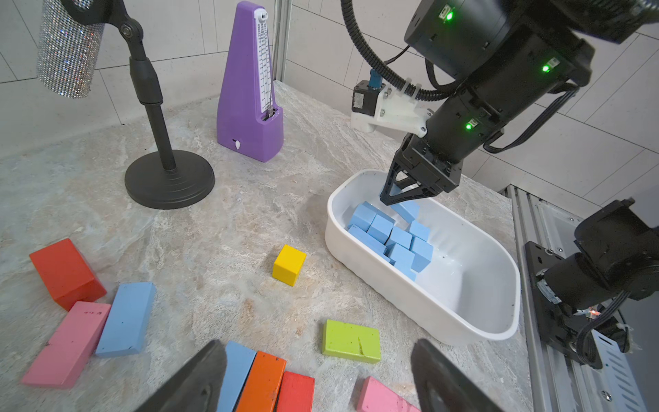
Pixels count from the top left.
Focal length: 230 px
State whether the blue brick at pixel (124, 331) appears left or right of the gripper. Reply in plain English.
For alignment with the blue brick at pixel (124, 331), the direction of travel is left.
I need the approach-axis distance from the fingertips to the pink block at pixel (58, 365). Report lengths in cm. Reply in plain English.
Depth-wise, along the approach, the pink block at pixel (58, 365) lies in front of the fingers by 4.7 cm.
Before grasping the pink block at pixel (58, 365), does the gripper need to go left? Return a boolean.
true
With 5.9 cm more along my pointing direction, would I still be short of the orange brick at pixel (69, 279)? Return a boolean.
true
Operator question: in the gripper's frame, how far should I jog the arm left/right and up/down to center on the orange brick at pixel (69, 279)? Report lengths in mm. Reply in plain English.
Aligning the claw with the orange brick at pixel (69, 279) in the gripper frame takes 222 mm left and 51 mm down.
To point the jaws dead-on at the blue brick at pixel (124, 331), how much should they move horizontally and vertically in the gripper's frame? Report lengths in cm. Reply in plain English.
To line the gripper up with the blue brick at pixel (124, 331) in its own frame, it should move 16.9 cm left and 8.5 cm down.
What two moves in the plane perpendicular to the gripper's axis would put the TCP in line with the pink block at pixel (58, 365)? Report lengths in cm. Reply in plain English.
The in-plane displacement from the gripper axis to the pink block at pixel (58, 365) amounts to 20.2 cm left and 8.8 cm down.
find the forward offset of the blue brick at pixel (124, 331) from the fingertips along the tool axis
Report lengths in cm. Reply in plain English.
The along-axis distance from the fingertips to the blue brick at pixel (124, 331) works out to 7.4 cm.
